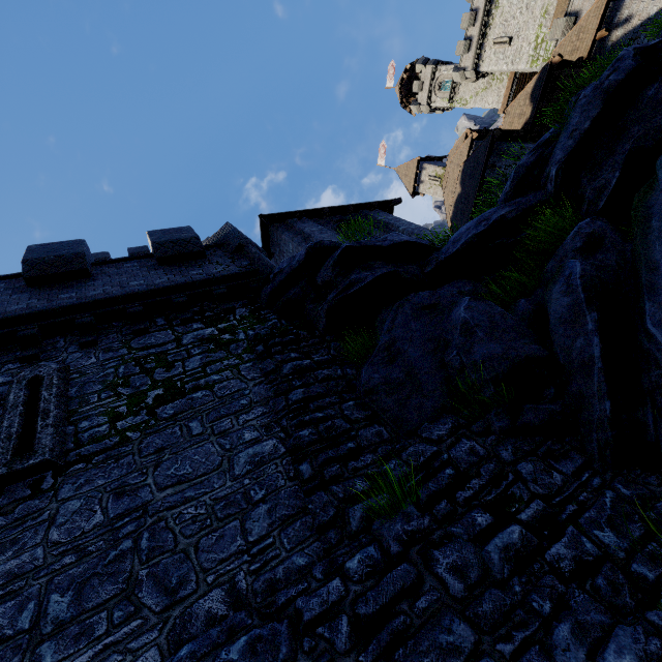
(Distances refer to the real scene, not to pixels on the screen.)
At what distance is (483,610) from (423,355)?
3592 millimetres

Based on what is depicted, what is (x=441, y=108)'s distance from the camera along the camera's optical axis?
5316cm

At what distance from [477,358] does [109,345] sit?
7.29 m

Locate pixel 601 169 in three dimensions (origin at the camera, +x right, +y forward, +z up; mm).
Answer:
(5615, 6871, 3360)

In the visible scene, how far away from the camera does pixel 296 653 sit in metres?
2.99

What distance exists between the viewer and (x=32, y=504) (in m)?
4.30

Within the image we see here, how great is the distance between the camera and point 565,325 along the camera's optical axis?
5113 mm

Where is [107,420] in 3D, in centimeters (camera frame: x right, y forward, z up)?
(-369, 545, -147)

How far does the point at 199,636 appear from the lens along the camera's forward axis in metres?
3.29

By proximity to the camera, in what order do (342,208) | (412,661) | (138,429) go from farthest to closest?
(342,208)
(138,429)
(412,661)

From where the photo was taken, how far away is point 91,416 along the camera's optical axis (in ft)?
18.1

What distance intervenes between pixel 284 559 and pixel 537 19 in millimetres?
52715

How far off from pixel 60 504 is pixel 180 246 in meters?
7.39

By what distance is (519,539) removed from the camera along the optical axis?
3.60 metres

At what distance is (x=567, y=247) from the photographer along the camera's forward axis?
605 centimetres

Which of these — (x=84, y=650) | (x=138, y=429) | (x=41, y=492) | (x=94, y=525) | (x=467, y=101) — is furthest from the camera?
(x=467, y=101)

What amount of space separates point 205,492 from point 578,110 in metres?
10.3

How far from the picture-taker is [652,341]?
4.62 metres

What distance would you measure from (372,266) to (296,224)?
276 inches

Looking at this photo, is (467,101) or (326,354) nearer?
(326,354)

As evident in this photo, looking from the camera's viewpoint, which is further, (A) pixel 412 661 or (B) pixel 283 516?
(B) pixel 283 516

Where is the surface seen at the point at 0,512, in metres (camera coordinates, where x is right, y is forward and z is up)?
(-4.19, 4.20, -2.30)

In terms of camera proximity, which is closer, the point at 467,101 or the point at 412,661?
the point at 412,661
